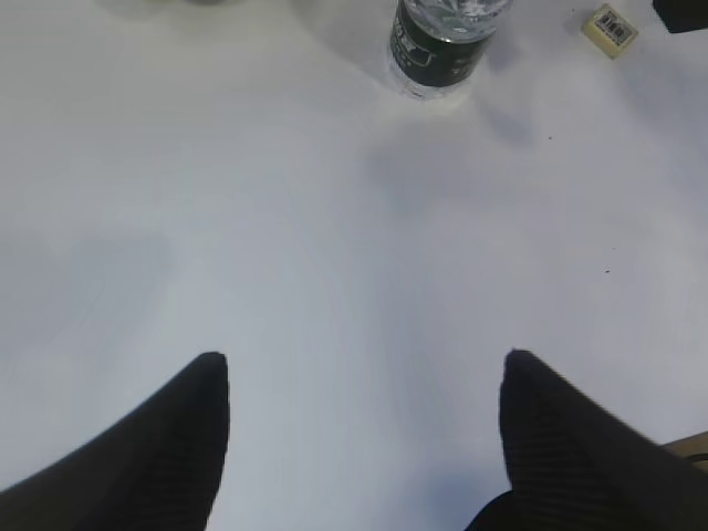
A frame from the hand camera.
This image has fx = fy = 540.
A string stretched from the point at (279, 129) to the point at (495, 293) would measure 7.2 inches.
The point at (251, 233) is at a depth of 14.0 inches.
Seen from the camera, the point at (495, 293) lies at a depth of 14.3 inches.
The distance from the camera to the point at (279, 129) comes out to 14.5 inches.
In camera coordinates, the point at (232, 136) has a depth of 14.4 inches.
